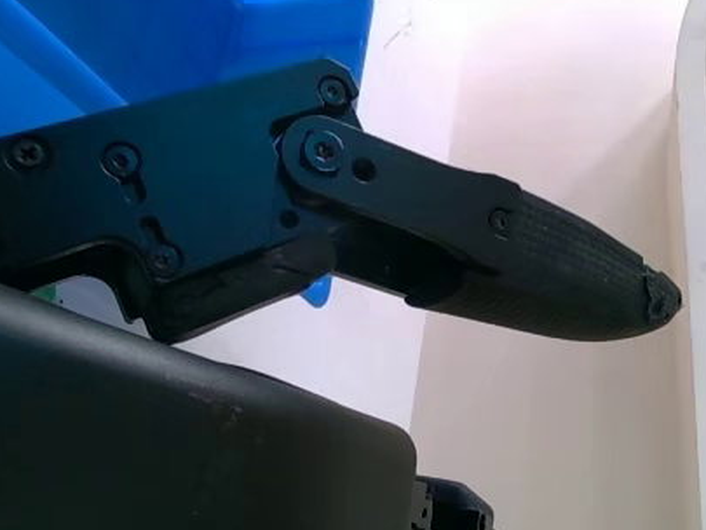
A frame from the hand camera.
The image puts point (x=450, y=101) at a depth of 76.9 cm.
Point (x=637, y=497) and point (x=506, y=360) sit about 24.8 cm from each other.
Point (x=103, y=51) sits 26.1 cm from the camera.
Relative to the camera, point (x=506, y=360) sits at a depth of 99.6 cm.
